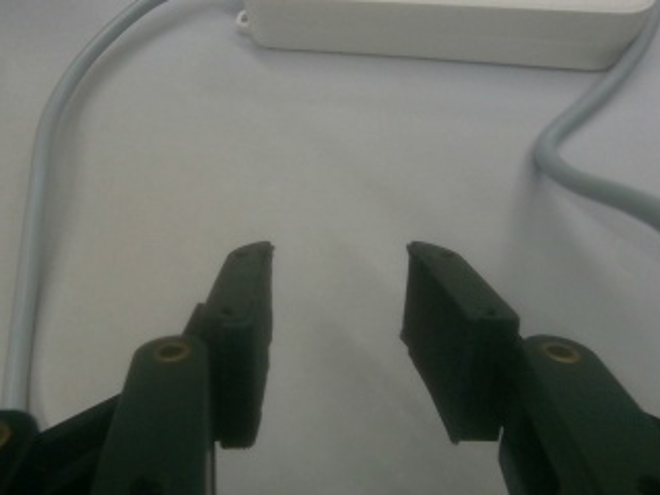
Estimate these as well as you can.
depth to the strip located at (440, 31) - 19.3 centimeters
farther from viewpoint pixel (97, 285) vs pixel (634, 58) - pixel (634, 58)
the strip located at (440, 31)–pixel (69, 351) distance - 19.3 centimeters
